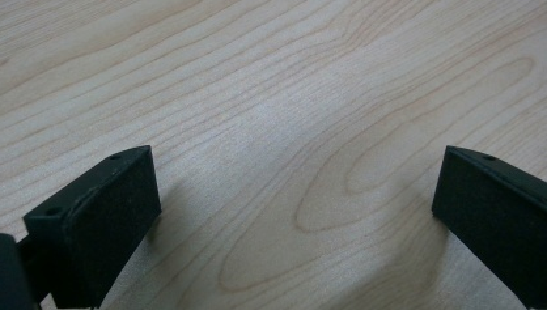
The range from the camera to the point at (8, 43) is twelve centimetres.
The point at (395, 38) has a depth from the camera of thirteen centimetres.
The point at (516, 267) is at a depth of six centimetres.
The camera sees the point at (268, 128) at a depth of eleven centimetres.
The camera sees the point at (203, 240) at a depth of nine centimetres.
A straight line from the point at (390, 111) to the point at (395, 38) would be four centimetres long.
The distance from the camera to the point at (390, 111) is eleven centimetres.
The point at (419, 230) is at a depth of nine centimetres.
